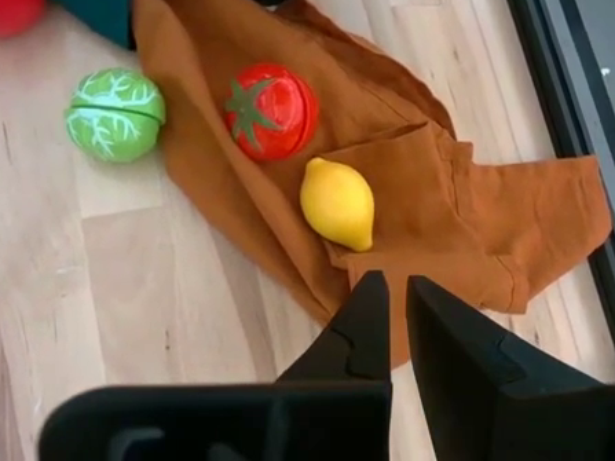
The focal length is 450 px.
Q1. Does the lemon measure over 3 cm across?
A1. Yes

Q2. Moving the orange cloth at x=464, y=227 horizontally to reach the lemon: right or left?
A2. left

Q3. Assess: is the tomato at x=273, y=110 too wide for a finger spread of 3 cm?
A3. Yes

Q4. I need the green cabbage at the orange cloth at x=464, y=227. Do I move it left or right in the picture?
A4. right

Q5. To end up at the orange cloth at x=464, y=227, should the tomato at x=273, y=110 be nudged left or right?
A5. right

